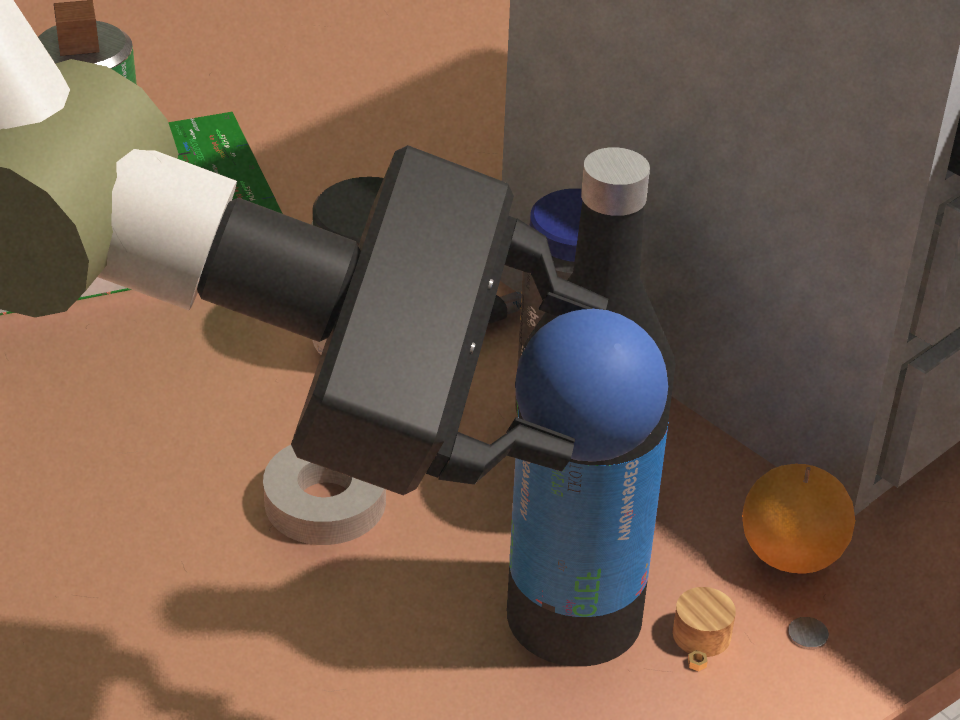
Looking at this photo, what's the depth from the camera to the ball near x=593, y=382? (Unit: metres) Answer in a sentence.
I'd say 0.759 meters.
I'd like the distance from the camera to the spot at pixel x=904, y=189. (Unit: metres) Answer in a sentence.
Its depth is about 0.950 meters.
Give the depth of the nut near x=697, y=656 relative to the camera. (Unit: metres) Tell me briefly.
1.002 meters from the camera.
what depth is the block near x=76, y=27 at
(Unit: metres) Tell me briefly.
1.175 meters or so.
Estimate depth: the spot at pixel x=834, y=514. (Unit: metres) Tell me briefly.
Close to 1.022 meters.
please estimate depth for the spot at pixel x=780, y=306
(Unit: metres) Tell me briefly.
Depth: 1.059 meters.
